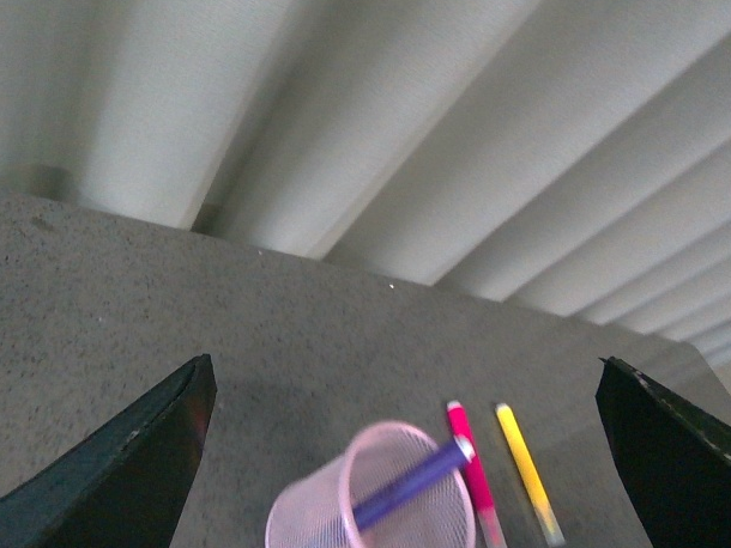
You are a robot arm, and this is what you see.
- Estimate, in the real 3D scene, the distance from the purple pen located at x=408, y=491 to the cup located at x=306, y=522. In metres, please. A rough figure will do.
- 0.06 metres.
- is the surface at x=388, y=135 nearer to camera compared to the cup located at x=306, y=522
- No.
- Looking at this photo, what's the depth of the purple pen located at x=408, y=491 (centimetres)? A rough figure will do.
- 28 centimetres.
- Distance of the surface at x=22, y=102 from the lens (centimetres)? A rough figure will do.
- 31 centimetres.
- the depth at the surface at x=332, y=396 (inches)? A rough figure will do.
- 15 inches.
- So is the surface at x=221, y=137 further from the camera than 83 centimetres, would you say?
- No.
